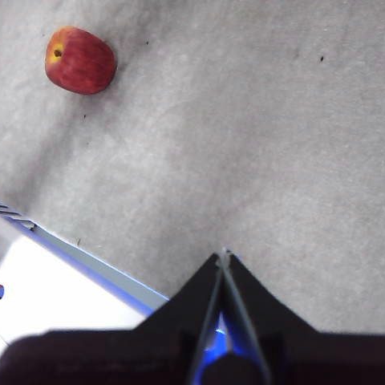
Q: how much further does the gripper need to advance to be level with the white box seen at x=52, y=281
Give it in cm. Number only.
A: 26.0
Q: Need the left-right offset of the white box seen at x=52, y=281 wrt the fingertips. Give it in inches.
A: 8.4 left
